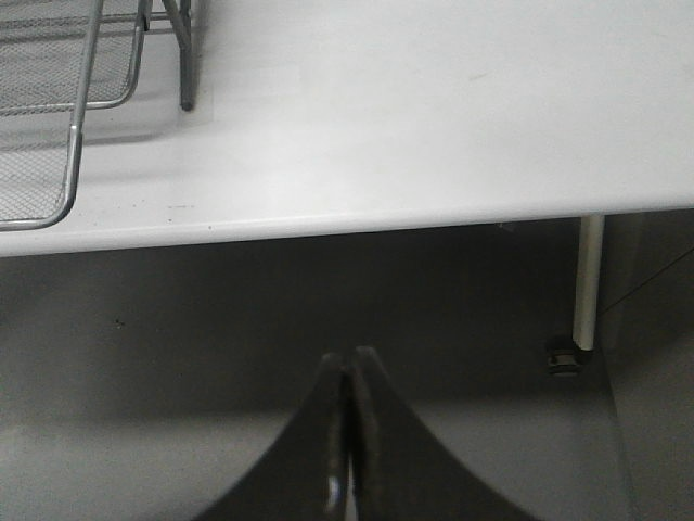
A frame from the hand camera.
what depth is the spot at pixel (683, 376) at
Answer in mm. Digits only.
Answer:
700
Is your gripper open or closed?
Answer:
It looks closed.
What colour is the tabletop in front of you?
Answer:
The tabletop is white.
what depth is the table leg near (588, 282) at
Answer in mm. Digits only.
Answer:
883
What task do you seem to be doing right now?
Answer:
No particular task is clear from this view, as I'm not holding or handling anything that I can see.
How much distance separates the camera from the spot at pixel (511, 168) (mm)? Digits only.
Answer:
416
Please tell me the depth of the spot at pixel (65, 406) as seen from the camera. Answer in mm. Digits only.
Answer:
1131
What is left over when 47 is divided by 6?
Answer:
The remainder is 5, since 6 times 7 is 42.
